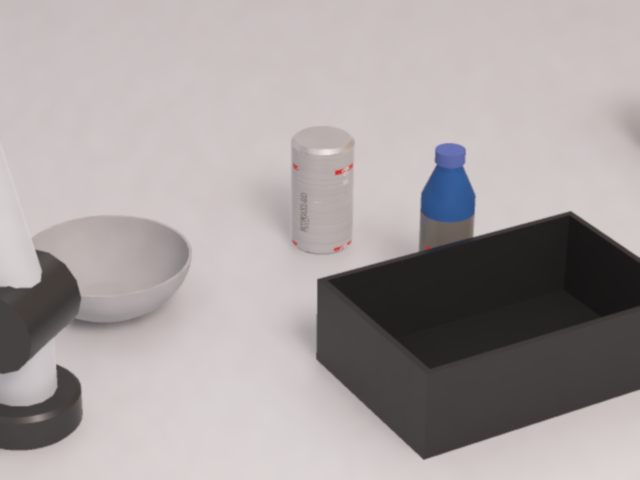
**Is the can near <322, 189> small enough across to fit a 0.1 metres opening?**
Yep.

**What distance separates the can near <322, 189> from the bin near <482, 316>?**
0.22 metres.

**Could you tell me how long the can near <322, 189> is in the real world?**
0.13 metres.

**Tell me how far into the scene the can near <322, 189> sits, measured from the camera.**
1.99 metres.

